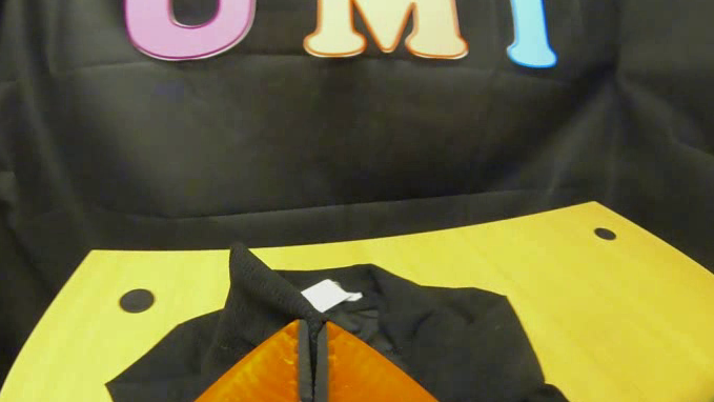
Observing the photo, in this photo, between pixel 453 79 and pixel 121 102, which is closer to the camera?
pixel 121 102

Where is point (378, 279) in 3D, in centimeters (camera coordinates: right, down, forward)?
(2.8, 11.2, 40.8)

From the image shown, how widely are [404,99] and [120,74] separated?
0.541 m

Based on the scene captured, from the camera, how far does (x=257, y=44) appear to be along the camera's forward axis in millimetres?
491

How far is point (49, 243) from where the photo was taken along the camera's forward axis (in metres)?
0.513

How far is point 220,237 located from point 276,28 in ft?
1.575

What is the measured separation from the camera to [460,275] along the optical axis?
442 millimetres

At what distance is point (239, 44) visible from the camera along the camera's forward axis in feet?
1.586

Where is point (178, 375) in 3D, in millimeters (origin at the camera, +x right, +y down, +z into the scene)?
(-159, 192, 240)

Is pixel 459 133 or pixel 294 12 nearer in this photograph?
pixel 294 12

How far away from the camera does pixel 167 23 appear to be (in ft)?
1.425

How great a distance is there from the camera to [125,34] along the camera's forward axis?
16.50 inches

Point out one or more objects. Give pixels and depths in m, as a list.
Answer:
- black garment [444, 339]: 0.311 m

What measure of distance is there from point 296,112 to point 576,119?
2.162 feet

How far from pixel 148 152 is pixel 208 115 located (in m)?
0.146

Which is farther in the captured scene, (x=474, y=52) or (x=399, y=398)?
(x=474, y=52)

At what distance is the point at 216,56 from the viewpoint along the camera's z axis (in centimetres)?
48.2

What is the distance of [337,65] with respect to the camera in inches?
21.28
